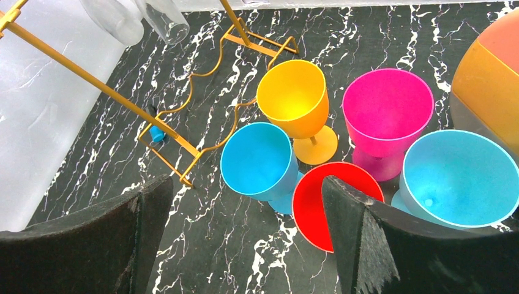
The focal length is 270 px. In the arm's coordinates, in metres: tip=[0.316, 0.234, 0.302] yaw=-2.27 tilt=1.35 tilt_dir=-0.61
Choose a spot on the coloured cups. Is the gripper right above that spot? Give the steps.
Coloured cups: pixel (292, 98)
Spot straight below the gripper: (296, 220)
Error right in the image ≈ -0.003 m
Error up in the image ≈ 0.173 m
Image right, in the arm's axes = (cos(yaw), sin(yaw)) = (cos(-2.27), sin(-2.27)) = (-0.644, -0.765)
Image up, in the arm's axes = (-sin(yaw), cos(yaw)) = (0.765, -0.644)
Move = error right · image right + error up · image up = -0.003 · (-0.644, -0.765) + 0.173 · (0.765, -0.644) = (0.134, -0.109) m
New position = tip + move = (0.316, 0.234) + (0.134, -0.109) = (0.450, 0.125) m
Length of the move = √(0.134² + (-0.109)²) = 0.173 m
Lined up (within 0.02 m)? 0.173 ≥ 0.02, so no
